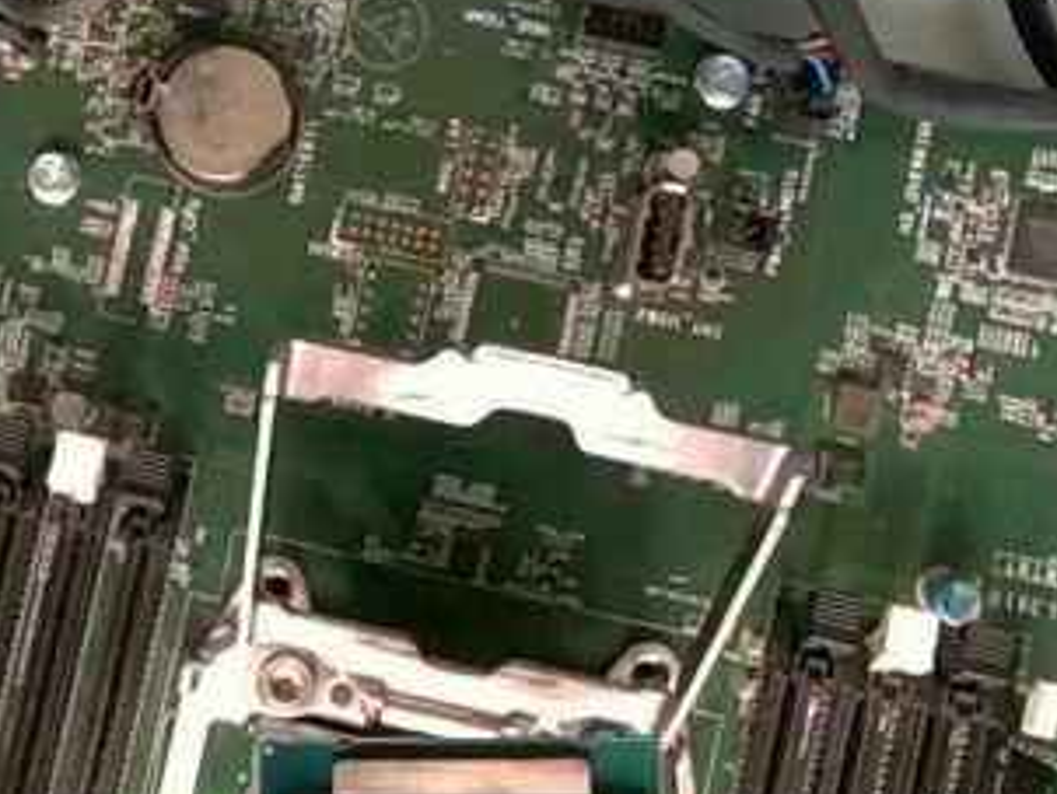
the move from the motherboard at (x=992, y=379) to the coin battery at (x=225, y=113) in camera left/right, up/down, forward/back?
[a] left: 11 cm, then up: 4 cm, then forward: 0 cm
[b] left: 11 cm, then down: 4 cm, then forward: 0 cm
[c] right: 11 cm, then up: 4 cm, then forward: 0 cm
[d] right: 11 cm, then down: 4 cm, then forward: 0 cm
a
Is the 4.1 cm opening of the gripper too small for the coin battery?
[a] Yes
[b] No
b
